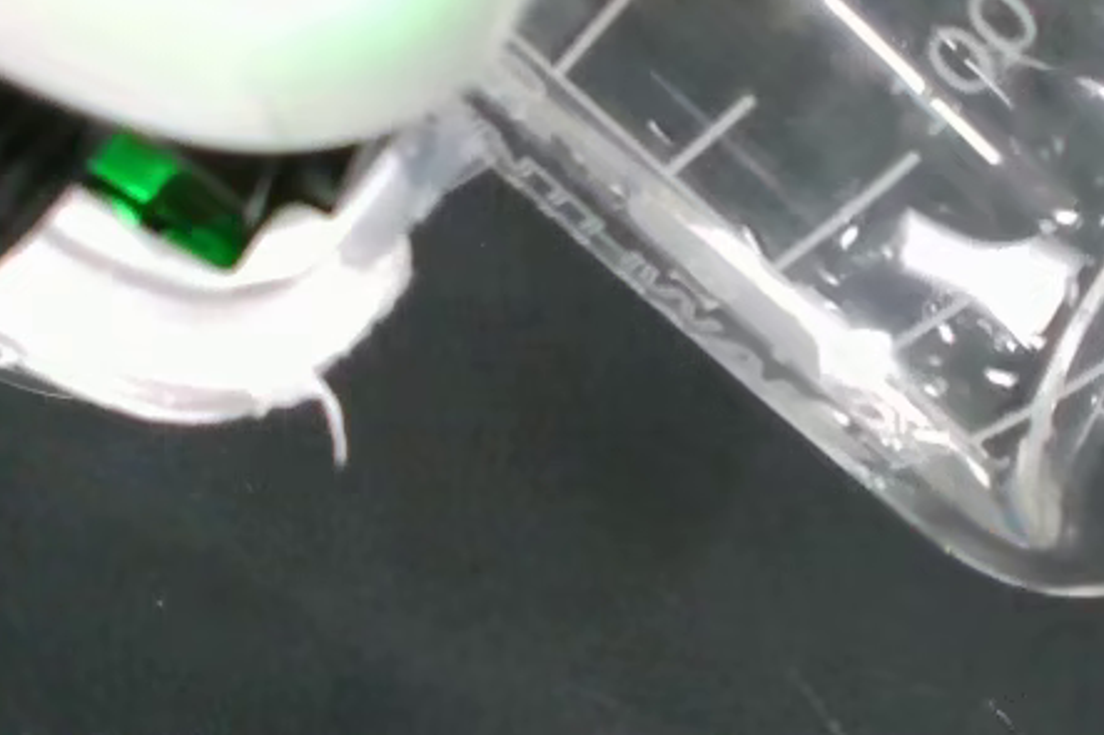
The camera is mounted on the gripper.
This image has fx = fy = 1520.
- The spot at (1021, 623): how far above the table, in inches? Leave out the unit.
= 0.0
